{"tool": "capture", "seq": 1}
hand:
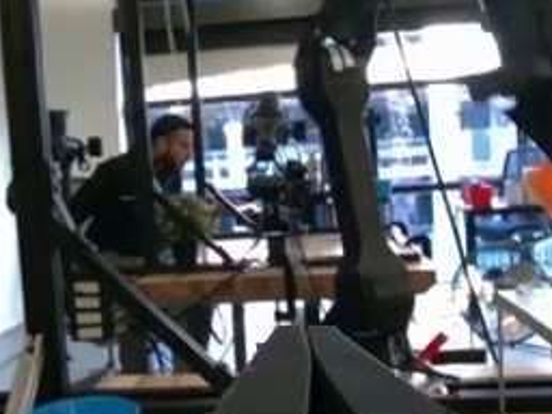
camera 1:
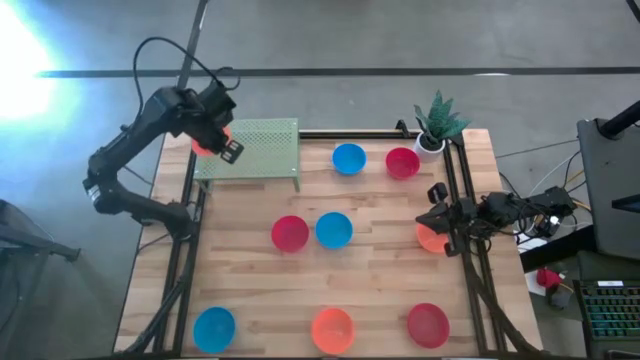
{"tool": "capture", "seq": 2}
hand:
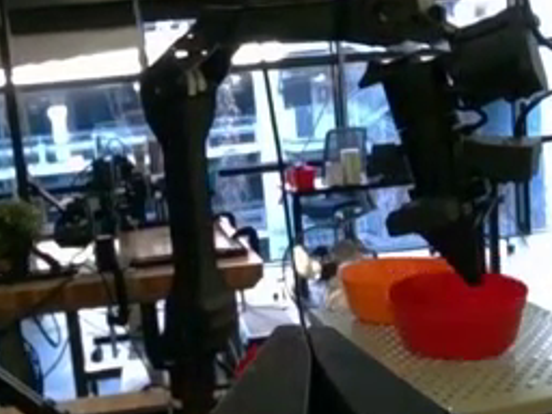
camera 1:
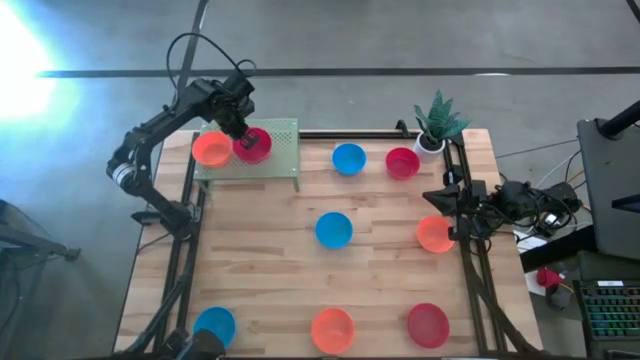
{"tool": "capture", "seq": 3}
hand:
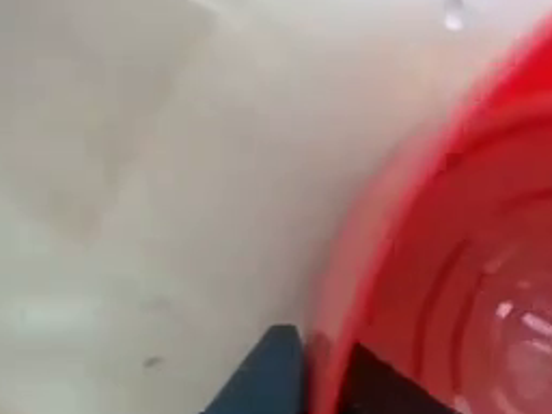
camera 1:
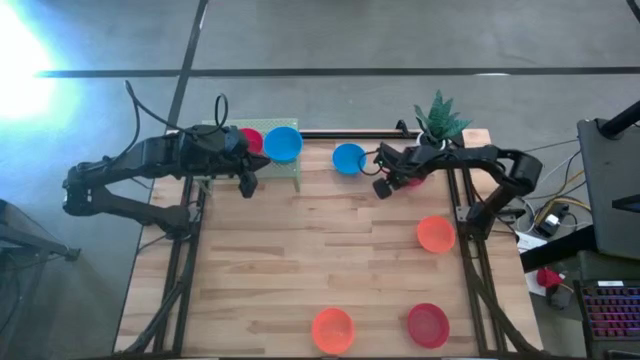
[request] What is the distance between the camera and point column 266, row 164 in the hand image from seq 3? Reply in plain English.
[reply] Roughly 0.12 metres.
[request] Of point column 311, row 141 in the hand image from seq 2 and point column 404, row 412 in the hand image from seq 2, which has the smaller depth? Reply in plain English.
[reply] That would be point column 404, row 412 in the hand image from seq 2.
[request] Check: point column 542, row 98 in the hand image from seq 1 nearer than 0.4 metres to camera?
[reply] No.
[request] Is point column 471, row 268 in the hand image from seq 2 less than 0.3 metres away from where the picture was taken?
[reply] No.
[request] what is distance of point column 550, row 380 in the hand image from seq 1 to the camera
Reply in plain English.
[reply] It's 0.79 metres away.
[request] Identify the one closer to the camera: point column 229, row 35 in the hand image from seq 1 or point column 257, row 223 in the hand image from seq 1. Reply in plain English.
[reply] Point column 257, row 223 in the hand image from seq 1, by the look of it.
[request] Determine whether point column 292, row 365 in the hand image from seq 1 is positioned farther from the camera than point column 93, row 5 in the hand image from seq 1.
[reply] No.
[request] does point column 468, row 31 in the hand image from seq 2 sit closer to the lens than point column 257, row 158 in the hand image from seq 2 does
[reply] Yes.
